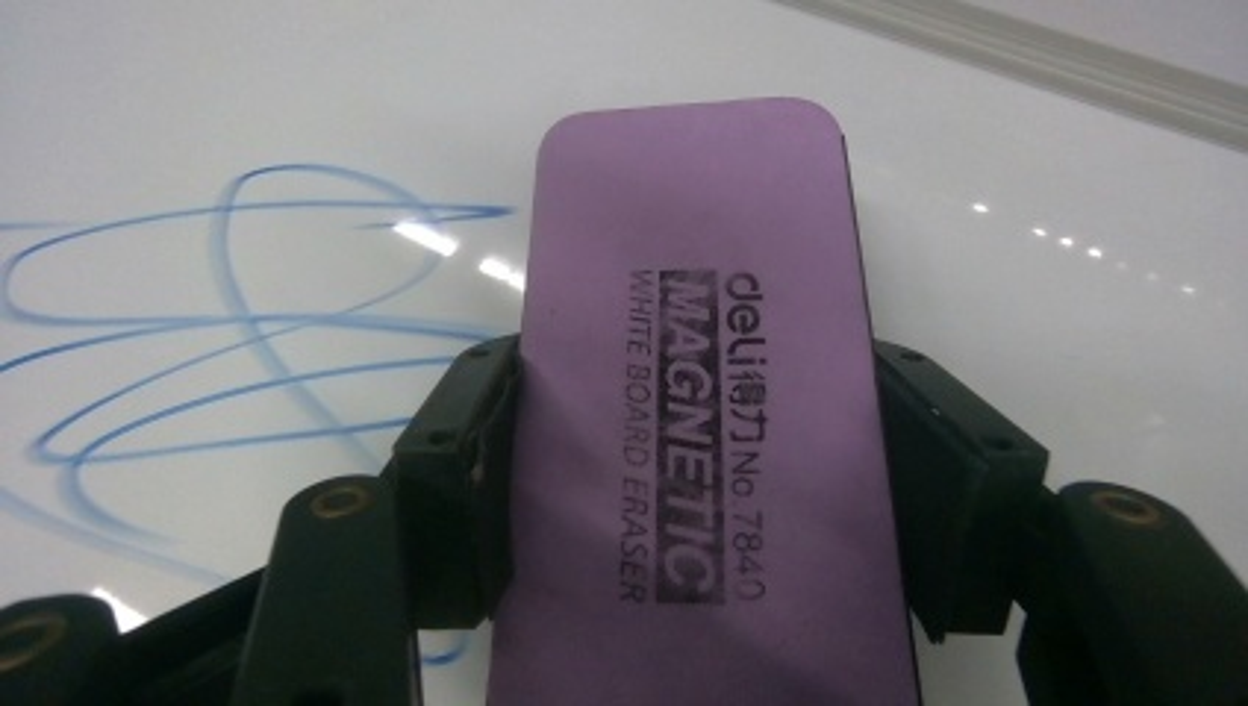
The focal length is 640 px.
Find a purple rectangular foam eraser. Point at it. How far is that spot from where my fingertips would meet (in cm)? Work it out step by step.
Where the fingertips would meet: at (673, 389), depth ~ 11.2 cm
Purple rectangular foam eraser: at (704, 592), depth ~ 7.1 cm
Forward = object depth - fingertip depth = 7.1 - 11.2 = -4.1 cm
Right of the fingertips ~ 0.0 cm
Down from the fingertips ~ 2.0 cm
Straight-line distance = sqrt(forward**2 + right**2 + down**2) = sqrt((-4.1)**2 + 0.0**2 + 2.0**2) = 4.6 cm
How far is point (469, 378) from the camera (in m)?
0.079
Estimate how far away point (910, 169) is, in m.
0.136
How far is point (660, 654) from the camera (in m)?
0.069
